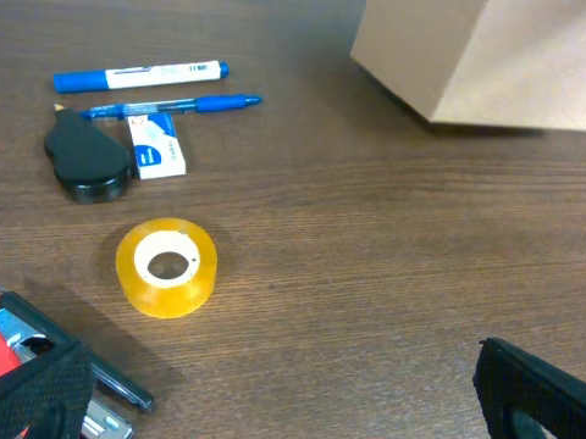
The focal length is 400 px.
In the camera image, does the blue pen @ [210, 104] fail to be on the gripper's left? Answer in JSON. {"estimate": "no"}
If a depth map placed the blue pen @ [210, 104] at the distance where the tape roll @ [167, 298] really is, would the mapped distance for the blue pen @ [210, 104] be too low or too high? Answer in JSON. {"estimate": "too low"}
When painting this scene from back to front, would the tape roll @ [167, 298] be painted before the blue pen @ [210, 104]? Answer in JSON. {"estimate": "no"}
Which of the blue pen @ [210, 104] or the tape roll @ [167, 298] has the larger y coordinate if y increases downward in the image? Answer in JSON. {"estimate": "the tape roll"}
